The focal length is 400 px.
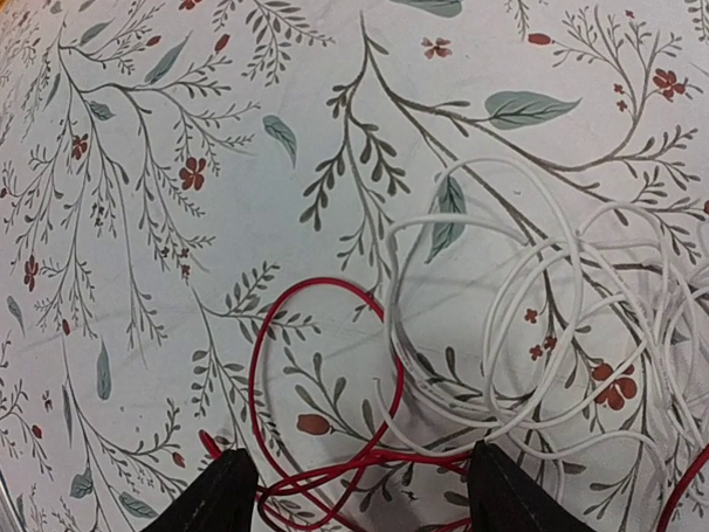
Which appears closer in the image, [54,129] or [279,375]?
[279,375]

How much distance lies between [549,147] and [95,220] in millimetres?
186

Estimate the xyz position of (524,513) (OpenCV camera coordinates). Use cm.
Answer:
(3.3, 4.8, 6.2)

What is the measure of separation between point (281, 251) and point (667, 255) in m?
0.125

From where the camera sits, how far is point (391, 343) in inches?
4.60

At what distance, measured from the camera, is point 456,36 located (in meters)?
0.123

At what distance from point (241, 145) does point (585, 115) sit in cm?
12.1

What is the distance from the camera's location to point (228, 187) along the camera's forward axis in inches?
5.43

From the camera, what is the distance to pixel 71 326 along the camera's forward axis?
0.153 meters

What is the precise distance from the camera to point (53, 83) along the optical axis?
18.8cm

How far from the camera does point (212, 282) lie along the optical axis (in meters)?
0.135

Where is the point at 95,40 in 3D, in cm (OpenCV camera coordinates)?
(-15.8, -13.8, 18.1)

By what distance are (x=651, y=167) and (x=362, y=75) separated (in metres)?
0.104

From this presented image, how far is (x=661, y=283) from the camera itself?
0.097 m

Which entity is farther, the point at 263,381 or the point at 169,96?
the point at 169,96

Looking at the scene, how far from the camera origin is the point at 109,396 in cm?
14.3

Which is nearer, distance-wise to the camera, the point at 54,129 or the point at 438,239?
the point at 438,239

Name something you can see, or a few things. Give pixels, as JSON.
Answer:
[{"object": "red cable", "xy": [325, 281]}]
